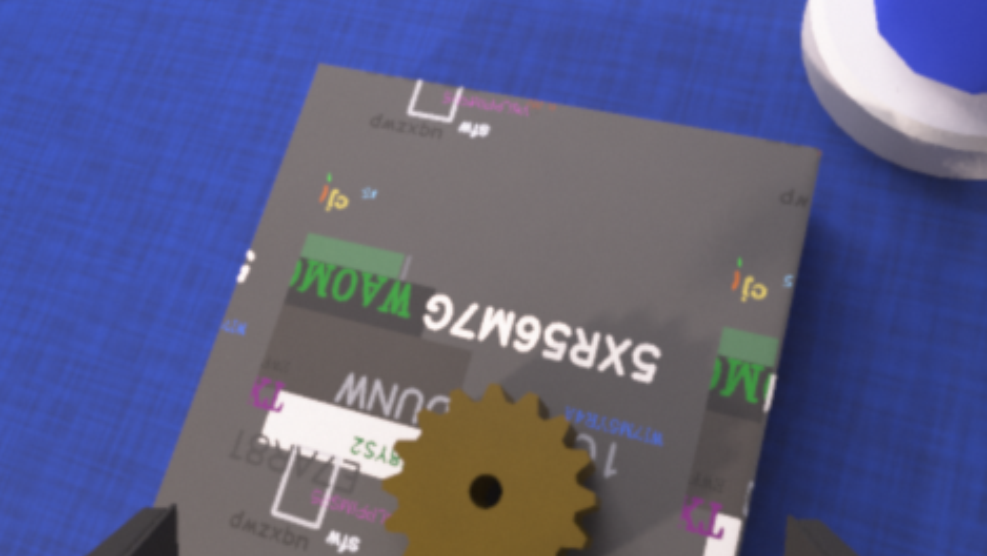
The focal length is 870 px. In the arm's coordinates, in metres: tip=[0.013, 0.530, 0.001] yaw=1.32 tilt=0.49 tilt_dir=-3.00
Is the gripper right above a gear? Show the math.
Gear: at (464, 483)
Going straight down, the gripper lands at: (510, 542)
Gap right in the image ≈ -0.010 m
Gap up in the image ≈ 0.012 m
Image right, in the arm's axes = (cos(yaw), sin(yaw)) = (cos(1.32), sin(1.32)) = (0.248, 0.969)
Image up, in the arm's axes = (-sin(yaw), cos(yaw)) = (-0.969, 0.248)
Move = gap right × image right + gap up × image up = -0.010 × (0.248, 0.969) + 0.012 × (-0.969, 0.248) = (-0.014, -0.007) m
Goal = tip + move = (0.013, 0.530) + (-0.014, -0.007) = (-0.001, 0.523) m
Length of the move = √((-0.014)² + (-0.007)²) = 0.016 m
Lined up (within 0.02 m)? 0.016 < 0.02, so yes
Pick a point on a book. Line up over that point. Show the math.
Book: at (377, 327)
Going straight down, the gripper lands at: (510, 542)
Gap right in the image ≈ -0.039 m
Gap up in the image ≈ 0.053 m
Image right, in the arm's axes = (cos(yaw), sin(yaw)) = (cos(1.32), sin(1.32)) = (0.248, 0.969)
Image up, in the arm's axes = (-sin(yaw), cos(yaw)) = (-0.969, 0.248)
Move = gap right × image right + gap up × image up = -0.039 × (0.248, 0.969) + 0.053 × (-0.969, 0.248) = (-0.061, -0.025) m
Goal = tip + move = (0.013, 0.530) + (-0.061, -0.025) = (-0.048, 0.505) m
Length of the move = √((-0.061)² + (-0.025)²) = 0.066 m
Already lined up (within 0.02 m)? 0.066 ≥ 0.02, so no
